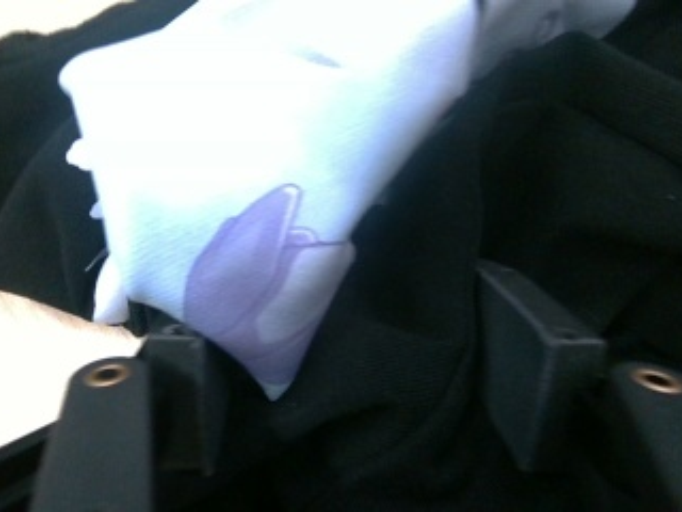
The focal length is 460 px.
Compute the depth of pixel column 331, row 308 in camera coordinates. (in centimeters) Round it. From where the picture was taken, pixel column 331, row 308 is about 9 cm away.
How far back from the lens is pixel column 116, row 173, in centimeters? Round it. Looking through the camera, pixel column 116, row 173 is about 7 cm away.
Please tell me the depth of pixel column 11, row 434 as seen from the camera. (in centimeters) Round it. The range from the camera to pixel column 11, row 434 is 11 cm.
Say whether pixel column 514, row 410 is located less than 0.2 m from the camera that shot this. yes
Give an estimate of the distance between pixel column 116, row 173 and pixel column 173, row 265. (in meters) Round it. A string stretched from pixel column 116, row 173 to pixel column 173, row 265 would measure 0.02 m.
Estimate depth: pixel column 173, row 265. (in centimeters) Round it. From where the picture was taken, pixel column 173, row 265 is about 7 cm away.
